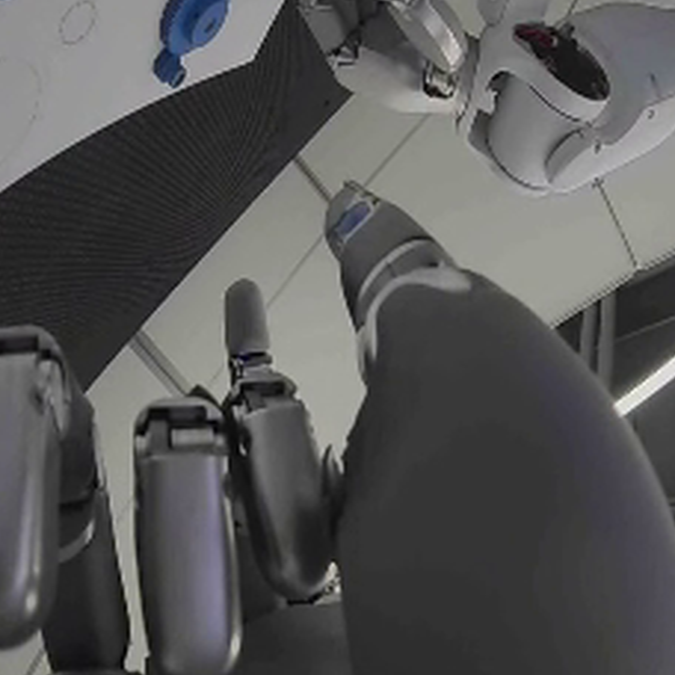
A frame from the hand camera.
130 mm — is the blue knob at pixel [196, 10] closer than that to the camera? Answer yes or no.
Answer:
no
What depth would a depth sensor at the camera report for the surface at [670, 481]? Tell me briefly.
Answer:
Approximately 2088 mm.
From where this photo was taken, how far away is the surface at [60, 158]? Tell me briefly.
Answer:
Approximately 250 mm.
Range to the surface at [673, 427]? Tell me briefly.
Answer:
Somewhere near 2100 mm.
